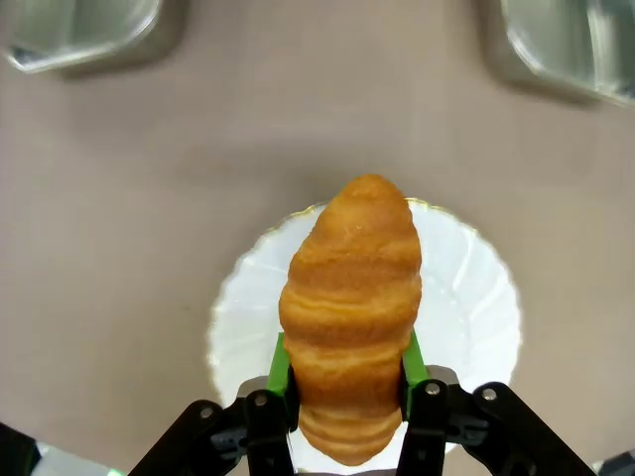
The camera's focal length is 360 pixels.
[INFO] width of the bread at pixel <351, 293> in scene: 4.6 cm
